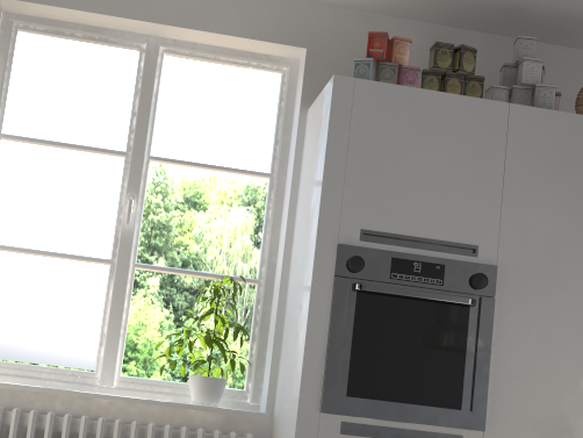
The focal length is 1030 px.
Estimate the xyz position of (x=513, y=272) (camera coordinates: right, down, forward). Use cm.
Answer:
(83, 20, 385)

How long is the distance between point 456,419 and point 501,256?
24.8 inches

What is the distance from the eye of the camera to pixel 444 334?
12.3 ft

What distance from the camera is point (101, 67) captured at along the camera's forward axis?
4410 mm

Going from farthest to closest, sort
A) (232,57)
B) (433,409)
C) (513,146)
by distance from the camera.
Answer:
(232,57) → (513,146) → (433,409)

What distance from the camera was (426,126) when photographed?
12.7 feet

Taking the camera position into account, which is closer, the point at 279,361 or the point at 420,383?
the point at 420,383

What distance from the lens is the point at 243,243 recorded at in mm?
13450

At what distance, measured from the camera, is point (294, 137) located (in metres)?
4.37

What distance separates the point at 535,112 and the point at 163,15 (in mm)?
1569

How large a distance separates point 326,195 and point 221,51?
105 cm

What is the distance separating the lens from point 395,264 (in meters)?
3.76

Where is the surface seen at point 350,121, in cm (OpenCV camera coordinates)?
(22, -36, 383)

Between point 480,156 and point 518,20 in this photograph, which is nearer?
point 480,156

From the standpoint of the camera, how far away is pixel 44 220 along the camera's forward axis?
4.26 metres

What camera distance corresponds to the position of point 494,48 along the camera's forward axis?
455 centimetres

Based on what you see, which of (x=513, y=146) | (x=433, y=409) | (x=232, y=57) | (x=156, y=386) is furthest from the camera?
(x=232, y=57)

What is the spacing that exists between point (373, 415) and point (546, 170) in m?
1.15

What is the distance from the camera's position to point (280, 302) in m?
4.19

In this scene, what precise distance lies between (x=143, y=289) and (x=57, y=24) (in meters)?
8.66

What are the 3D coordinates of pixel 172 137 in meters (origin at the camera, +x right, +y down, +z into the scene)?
(-1.53, -1.05, 13.25)

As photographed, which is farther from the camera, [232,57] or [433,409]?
[232,57]

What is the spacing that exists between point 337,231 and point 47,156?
135 cm
